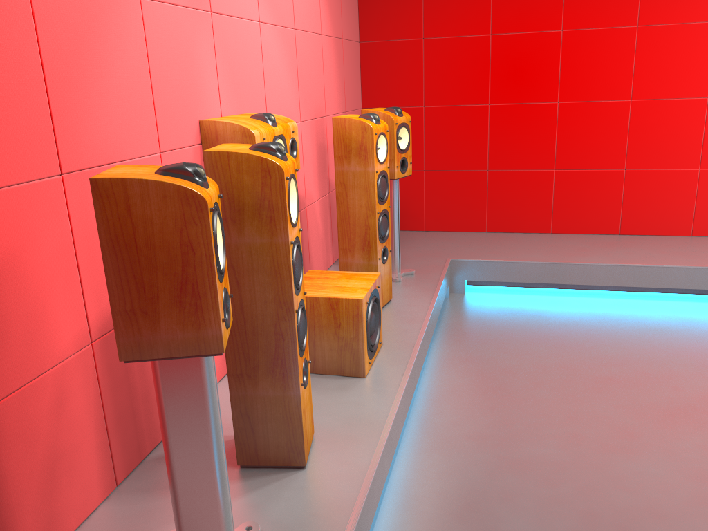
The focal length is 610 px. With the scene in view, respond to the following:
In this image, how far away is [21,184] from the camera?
5.05 feet

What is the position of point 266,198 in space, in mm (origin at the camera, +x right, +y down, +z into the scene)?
(-251, -193, 1757)

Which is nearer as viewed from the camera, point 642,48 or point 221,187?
point 221,187

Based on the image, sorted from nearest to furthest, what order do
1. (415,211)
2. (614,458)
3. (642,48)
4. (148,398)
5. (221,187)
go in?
1. (221,187)
2. (148,398)
3. (614,458)
4. (642,48)
5. (415,211)

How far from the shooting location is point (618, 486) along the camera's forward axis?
2251 millimetres

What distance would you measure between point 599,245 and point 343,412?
2.86 meters

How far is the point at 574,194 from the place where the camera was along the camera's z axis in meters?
4.70

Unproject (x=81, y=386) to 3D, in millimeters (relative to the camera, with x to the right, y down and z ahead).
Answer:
(-791, 352, 1778)

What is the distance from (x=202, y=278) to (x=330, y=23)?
10.3 ft

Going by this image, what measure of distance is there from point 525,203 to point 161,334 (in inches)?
155

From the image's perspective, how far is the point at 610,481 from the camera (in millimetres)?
2280

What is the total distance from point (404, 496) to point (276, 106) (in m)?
1.99

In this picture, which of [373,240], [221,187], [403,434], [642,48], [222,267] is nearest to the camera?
[222,267]

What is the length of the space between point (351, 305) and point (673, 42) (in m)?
3.29

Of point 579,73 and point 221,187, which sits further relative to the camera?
point 579,73

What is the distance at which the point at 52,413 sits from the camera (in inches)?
65.7

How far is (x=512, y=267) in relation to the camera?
417 centimetres

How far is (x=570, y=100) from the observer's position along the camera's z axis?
4517 millimetres

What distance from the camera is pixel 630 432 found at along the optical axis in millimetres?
2581

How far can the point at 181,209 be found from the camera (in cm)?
127

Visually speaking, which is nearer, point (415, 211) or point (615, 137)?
point (615, 137)

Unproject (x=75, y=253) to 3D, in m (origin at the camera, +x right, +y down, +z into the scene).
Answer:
(-0.79, -0.03, 1.74)

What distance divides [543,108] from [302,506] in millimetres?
3683
